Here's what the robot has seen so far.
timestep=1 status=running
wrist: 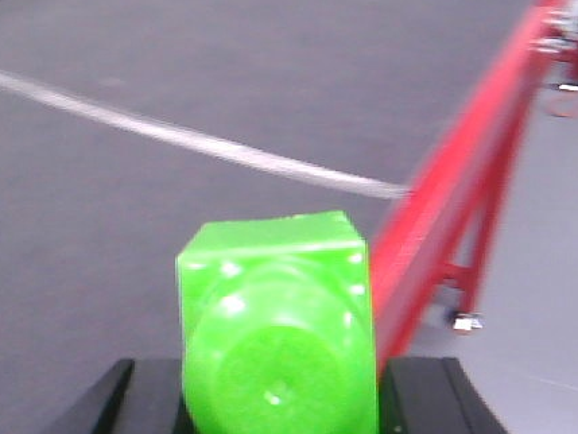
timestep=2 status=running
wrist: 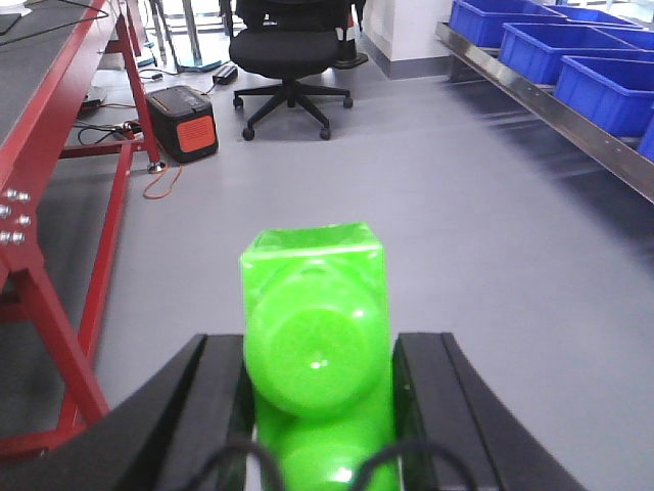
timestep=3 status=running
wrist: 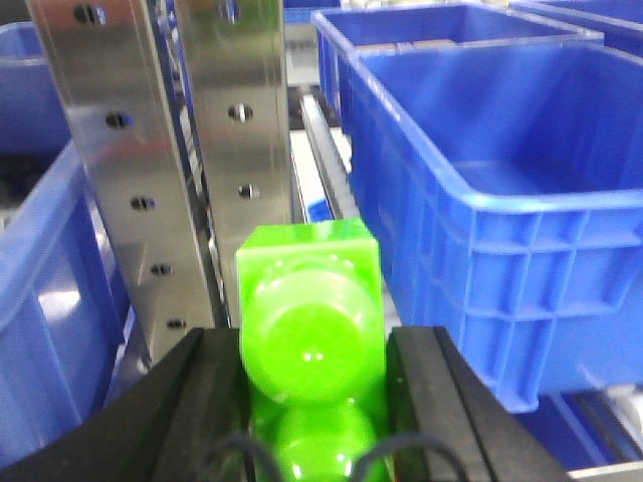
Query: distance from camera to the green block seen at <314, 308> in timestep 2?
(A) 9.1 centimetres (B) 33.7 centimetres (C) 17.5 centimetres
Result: A
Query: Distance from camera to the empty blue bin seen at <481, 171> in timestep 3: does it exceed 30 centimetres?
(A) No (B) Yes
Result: B
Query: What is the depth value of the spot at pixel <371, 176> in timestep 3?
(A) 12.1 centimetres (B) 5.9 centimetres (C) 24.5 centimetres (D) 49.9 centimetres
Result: D
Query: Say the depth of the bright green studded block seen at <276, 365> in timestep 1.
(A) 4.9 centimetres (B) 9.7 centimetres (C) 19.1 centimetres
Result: B
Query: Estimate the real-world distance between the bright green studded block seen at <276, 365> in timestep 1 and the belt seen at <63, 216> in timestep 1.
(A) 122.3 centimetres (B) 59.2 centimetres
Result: B
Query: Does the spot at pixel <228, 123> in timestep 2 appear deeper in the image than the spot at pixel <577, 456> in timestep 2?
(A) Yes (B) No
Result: A
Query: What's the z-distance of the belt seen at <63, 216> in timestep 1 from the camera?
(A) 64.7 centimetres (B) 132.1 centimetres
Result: A
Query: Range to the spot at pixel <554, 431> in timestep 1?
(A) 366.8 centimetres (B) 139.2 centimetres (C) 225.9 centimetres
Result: B
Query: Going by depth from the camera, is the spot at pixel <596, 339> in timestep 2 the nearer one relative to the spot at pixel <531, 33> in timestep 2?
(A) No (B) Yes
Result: B
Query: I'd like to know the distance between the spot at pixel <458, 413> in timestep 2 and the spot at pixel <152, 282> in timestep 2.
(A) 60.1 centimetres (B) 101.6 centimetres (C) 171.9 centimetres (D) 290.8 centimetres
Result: C
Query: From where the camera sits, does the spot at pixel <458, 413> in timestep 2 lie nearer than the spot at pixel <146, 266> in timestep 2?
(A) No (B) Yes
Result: B
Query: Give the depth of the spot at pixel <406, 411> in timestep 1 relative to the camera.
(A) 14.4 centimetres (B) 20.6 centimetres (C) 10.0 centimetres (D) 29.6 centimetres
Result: C
